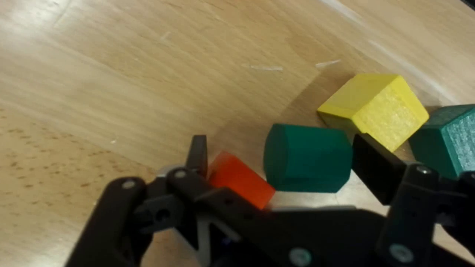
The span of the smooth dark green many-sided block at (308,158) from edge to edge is 2.0 in.
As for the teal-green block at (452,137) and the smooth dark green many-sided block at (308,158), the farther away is the teal-green block.
